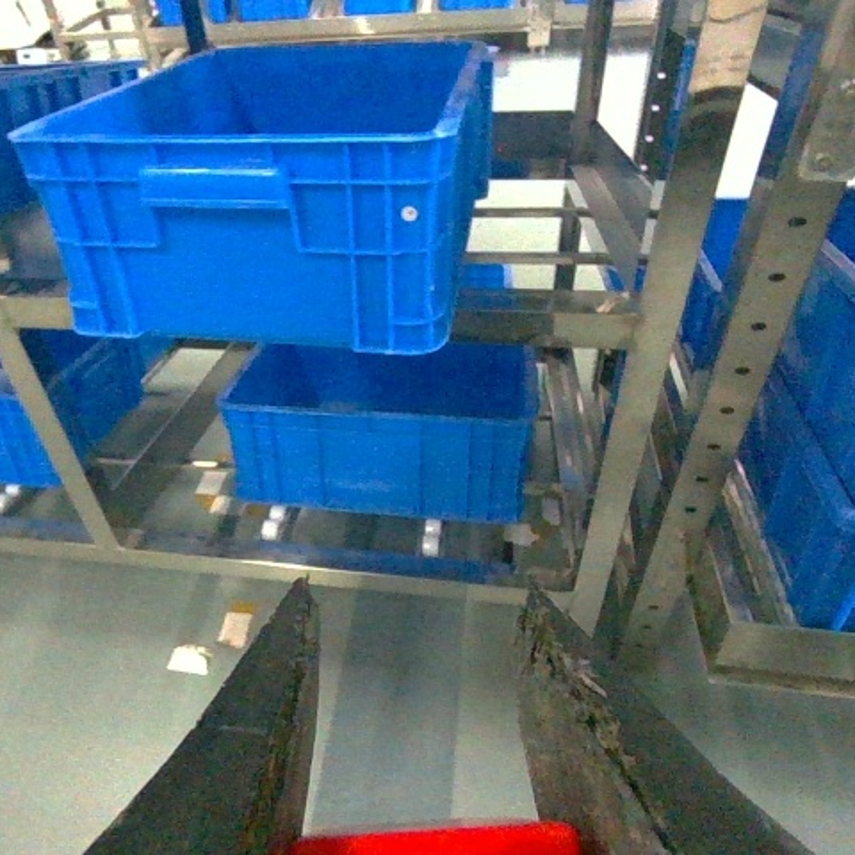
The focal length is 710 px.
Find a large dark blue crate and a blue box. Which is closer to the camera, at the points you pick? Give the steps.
Large dark blue crate: at (335, 428), depth ~ 95.7 cm
Blue box: at (296, 212), depth ~ 49.8 cm
Compare the depths: 49.8 < 95.7
Closer to the camera: blue box
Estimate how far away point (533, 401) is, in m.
0.95
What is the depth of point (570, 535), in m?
1.02
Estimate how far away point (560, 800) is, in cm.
8.2
